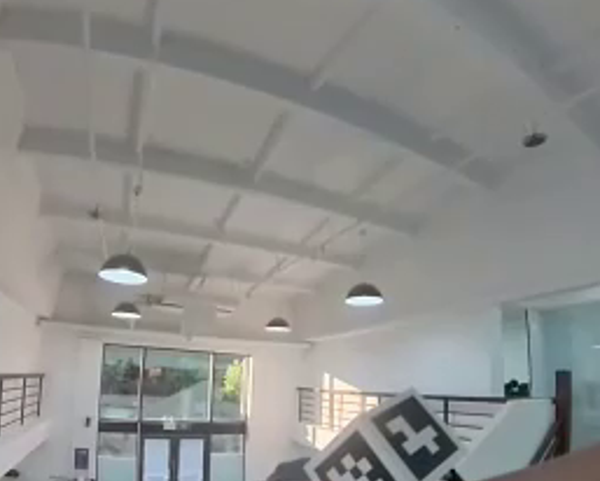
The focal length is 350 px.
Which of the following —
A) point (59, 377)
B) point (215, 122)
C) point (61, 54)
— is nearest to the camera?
point (61, 54)

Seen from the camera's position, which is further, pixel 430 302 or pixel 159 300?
pixel 159 300

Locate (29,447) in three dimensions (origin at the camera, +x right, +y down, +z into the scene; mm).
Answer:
(-4281, 3044, 3998)

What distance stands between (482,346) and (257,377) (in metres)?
4.411

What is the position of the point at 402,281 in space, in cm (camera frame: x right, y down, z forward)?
(157.3, 59.3, 529.8)

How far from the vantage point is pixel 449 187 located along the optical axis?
4600 millimetres

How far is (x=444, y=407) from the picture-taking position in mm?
4261

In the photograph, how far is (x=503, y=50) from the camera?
92.98 inches

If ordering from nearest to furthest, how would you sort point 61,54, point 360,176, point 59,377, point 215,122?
1. point 61,54
2. point 215,122
3. point 360,176
4. point 59,377

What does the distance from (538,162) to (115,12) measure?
447.8 cm

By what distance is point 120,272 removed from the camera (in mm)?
3174

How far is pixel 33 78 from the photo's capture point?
274.4 cm

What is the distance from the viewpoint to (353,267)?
612.0 cm

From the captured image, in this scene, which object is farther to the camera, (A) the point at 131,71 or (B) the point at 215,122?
(B) the point at 215,122

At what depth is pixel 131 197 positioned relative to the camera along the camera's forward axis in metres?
4.577

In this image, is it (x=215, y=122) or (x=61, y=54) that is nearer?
(x=61, y=54)

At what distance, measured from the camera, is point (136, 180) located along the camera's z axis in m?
4.263

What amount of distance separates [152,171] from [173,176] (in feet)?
0.786

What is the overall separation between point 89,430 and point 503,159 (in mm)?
8072

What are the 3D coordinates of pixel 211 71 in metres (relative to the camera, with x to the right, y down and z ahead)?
(-0.694, -1.393, 2.793)

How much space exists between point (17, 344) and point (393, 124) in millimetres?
6099

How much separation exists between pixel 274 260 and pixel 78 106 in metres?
4.026

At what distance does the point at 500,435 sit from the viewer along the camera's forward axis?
2.504 m
